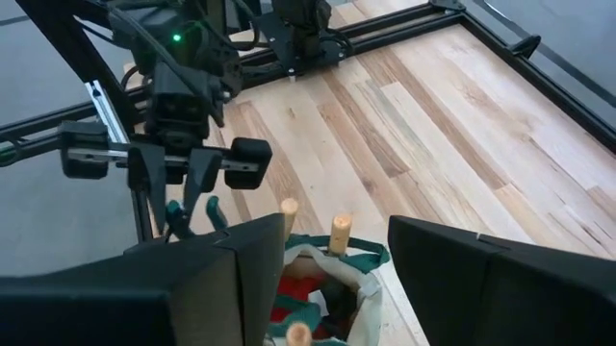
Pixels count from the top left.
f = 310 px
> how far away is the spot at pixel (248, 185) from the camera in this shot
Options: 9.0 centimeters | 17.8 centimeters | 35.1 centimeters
35.1 centimeters
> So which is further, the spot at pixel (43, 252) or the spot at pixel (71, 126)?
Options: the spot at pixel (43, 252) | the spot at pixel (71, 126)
the spot at pixel (43, 252)
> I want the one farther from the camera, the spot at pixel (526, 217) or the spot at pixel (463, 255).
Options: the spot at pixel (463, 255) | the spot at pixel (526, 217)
the spot at pixel (526, 217)
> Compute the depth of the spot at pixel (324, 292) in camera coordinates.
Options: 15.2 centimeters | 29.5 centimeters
29.5 centimeters
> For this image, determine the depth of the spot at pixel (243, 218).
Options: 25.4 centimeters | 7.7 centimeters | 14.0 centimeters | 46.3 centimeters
46.3 centimeters
